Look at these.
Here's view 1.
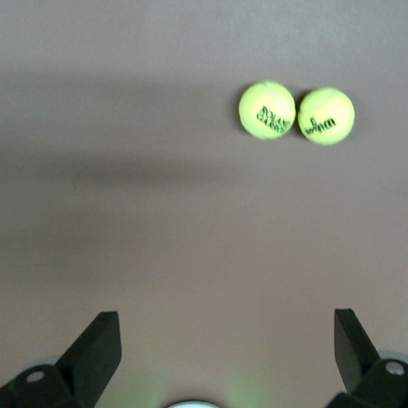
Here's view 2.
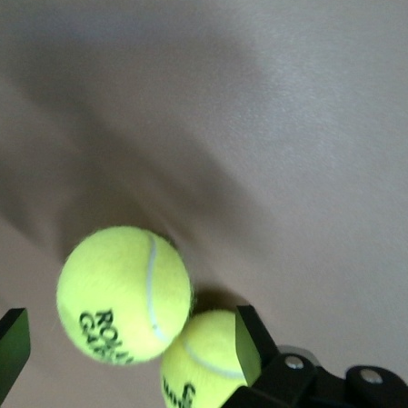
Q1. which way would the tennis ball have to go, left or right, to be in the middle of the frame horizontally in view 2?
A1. right

